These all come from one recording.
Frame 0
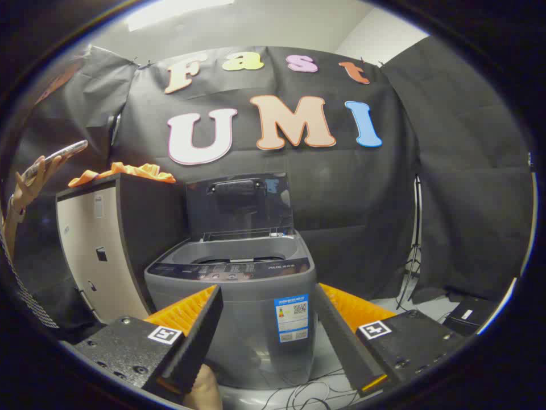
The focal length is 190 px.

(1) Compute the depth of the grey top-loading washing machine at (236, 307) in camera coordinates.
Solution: Roughly 29.4cm
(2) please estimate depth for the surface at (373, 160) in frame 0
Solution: Roughly 76.7cm
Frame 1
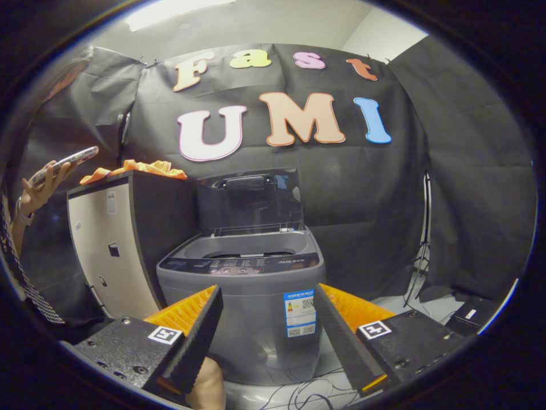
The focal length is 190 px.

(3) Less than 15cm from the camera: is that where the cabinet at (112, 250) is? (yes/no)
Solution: No
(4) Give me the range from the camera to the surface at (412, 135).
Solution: Roughly 76.7cm
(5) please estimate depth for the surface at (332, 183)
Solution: Roughly 72.0cm
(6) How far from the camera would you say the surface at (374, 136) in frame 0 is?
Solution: Roughly 77.2cm
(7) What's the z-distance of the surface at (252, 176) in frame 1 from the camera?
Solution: Roughly 60.4cm
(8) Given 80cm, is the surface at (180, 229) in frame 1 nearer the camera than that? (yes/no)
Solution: Yes
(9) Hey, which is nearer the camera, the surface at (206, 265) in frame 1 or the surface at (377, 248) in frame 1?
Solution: The surface at (206, 265) in frame 1
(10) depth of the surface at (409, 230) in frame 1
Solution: Roughly 79.4cm
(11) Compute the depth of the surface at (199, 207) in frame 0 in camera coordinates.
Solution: Roughly 60.2cm
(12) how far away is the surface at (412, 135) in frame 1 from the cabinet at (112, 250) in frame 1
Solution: Roughly 140.0cm
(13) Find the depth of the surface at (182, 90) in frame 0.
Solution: Roughly 69.2cm
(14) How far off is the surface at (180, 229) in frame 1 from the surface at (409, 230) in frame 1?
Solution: Roughly 105.6cm
